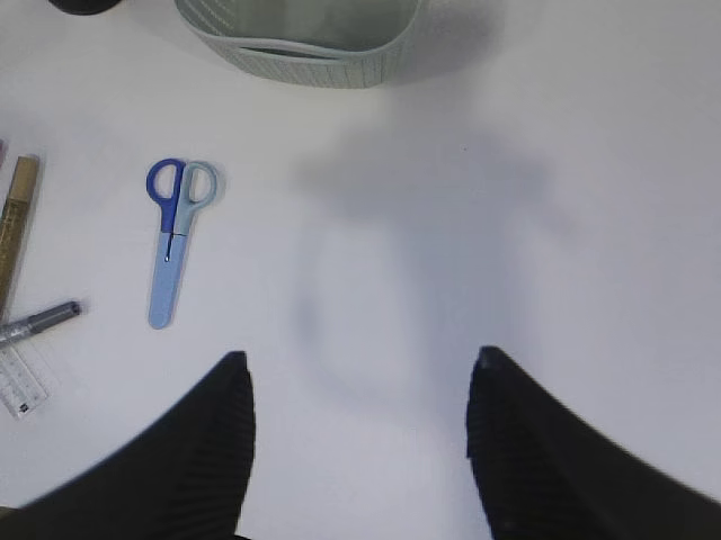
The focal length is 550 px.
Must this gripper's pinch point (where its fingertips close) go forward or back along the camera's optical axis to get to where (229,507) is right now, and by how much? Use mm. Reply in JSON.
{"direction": "back", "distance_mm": 21}

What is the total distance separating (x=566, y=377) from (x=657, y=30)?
25.2 cm

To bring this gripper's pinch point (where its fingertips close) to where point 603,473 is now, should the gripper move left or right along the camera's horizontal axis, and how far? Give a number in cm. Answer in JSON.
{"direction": "right", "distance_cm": 3.3}

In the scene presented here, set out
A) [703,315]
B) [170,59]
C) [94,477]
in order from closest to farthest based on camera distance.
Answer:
[94,477]
[703,315]
[170,59]

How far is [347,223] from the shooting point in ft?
1.302

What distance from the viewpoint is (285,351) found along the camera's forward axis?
39.1 centimetres

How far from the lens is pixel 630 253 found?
380mm

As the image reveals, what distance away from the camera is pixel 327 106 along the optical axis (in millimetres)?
406

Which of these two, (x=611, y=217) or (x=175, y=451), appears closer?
(x=175, y=451)

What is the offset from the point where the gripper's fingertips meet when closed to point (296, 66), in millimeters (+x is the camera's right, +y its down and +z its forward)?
(-40, -139, 224)

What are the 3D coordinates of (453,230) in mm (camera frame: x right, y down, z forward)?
(64, -13, 391)

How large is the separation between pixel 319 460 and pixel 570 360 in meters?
0.185

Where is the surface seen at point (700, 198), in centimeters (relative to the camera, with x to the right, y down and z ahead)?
(23.0, -3.4, 38.0)

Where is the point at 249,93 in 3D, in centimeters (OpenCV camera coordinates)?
(-8.4, -11.5, 41.2)

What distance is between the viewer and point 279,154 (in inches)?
15.96

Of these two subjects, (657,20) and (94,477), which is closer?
(94,477)

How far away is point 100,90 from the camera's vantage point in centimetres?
42.0

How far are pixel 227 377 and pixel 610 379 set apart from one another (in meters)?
0.338

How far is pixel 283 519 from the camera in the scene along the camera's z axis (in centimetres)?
38.1

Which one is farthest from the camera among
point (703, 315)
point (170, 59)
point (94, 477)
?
point (170, 59)

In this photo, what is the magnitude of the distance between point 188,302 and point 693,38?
1.323 feet

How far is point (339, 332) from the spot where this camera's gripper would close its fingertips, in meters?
0.271

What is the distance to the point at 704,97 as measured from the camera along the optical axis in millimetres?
386

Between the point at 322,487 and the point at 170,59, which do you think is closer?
the point at 322,487

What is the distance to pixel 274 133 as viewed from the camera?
40.7 cm

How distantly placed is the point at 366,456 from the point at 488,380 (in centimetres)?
30.2

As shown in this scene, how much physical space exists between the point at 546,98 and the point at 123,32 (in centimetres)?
31.9
